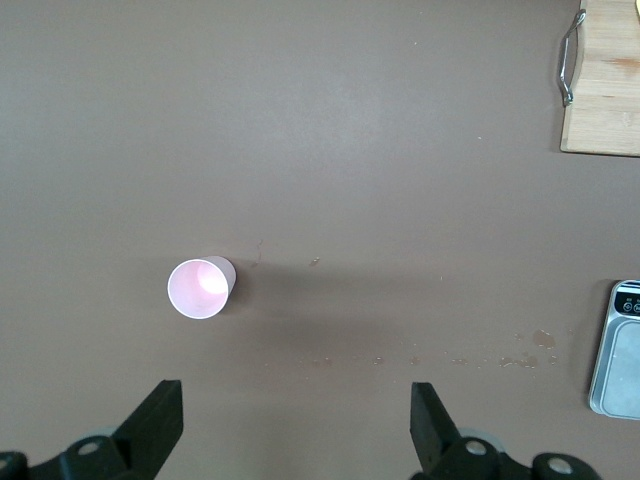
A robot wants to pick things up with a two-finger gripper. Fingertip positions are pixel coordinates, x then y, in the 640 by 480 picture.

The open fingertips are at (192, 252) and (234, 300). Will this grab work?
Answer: Yes

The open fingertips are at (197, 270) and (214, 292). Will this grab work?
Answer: No

